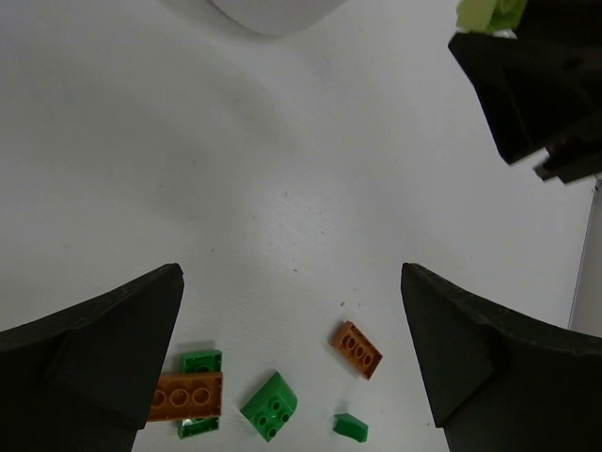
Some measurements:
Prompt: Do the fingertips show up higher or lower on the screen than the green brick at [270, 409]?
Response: higher

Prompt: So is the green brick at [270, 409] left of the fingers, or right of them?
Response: left

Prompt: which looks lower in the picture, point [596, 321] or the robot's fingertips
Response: point [596, 321]

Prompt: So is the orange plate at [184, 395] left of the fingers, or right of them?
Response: left

